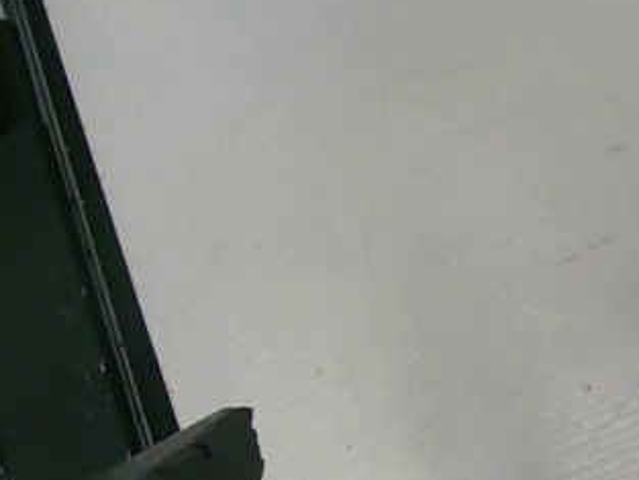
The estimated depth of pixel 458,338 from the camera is 370 millimetres.
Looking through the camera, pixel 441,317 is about 375 millimetres away.
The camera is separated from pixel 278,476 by 385 millimetres.
